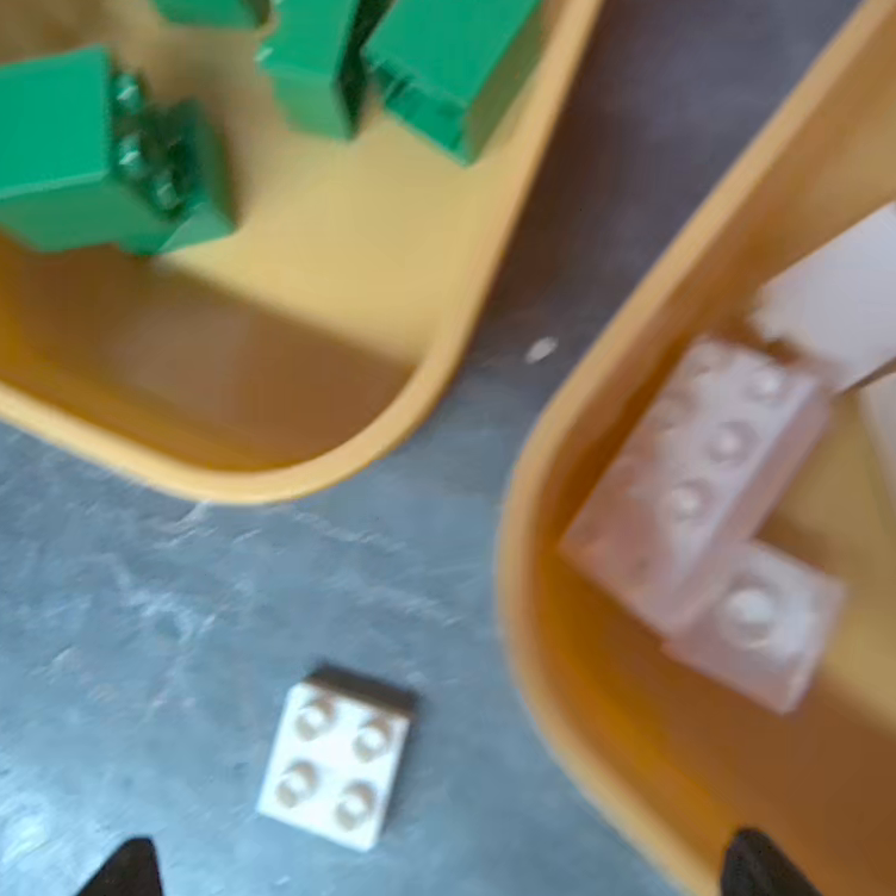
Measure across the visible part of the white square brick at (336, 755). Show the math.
Actual span ≈ 3.4 cm
Endpoints: (274, 738), (397, 773)
Span in the image = sqrt((397 - 274)^2 + (773 - 738)^2) = 128 px
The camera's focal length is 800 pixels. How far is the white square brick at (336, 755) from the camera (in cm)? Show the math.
Depth = focal length * actual span / span in the image = 800 * 3.4 / 128 = 21.2 cm
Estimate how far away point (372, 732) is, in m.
0.207
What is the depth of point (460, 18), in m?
0.209
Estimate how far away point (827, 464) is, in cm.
21.2
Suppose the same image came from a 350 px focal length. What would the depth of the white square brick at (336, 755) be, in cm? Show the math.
Depth = focal length * actual span / span in the image = 350 * 3.4 / 128 = 9.3 cm
